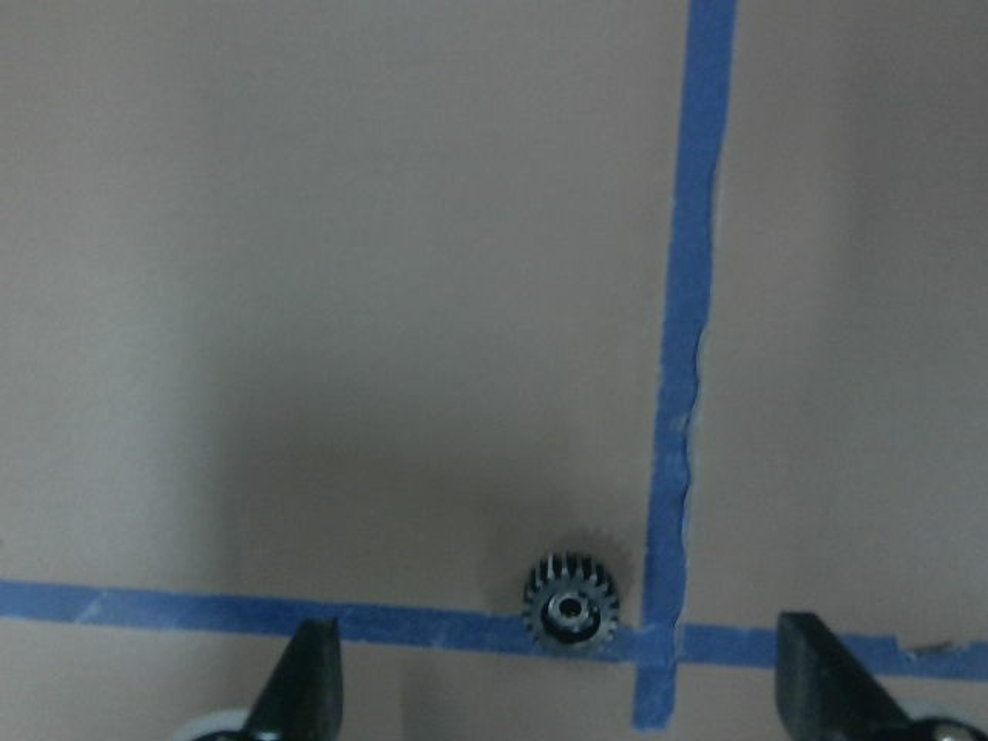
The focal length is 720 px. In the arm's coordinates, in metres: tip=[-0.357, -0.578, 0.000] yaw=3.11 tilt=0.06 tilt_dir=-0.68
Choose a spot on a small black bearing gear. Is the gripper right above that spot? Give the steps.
Small black bearing gear: at (571, 593)
Spot straight below the gripper: (553, 619)
Offset right in the picture ≈ 0.005 m
Offset up in the picture ≈ 0.006 m
Picture right, in the arm's axes = (cos(yaw), sin(yaw)) = (cos(3.11), sin(3.11)) = (-1.000, 0.032)
Picture up, in the arm's axes = (-sin(yaw), cos(yaw)) = (-0.032, -1.000)
Move = offset right × picture right + offset up × picture up = 0.005 × (-1.000, 0.032) + 0.006 × (-0.032, -1.000) = (-0.005, -0.006) m
Goal = tip + move = (-0.357, -0.578) + (-0.005, -0.006) = (-0.362, -0.584) m
Distance to move = √((-0.005)² + (-0.006)²) = 0.008 m
Lined up (within 0.02 m)? 0.008 < 0.02, so yes
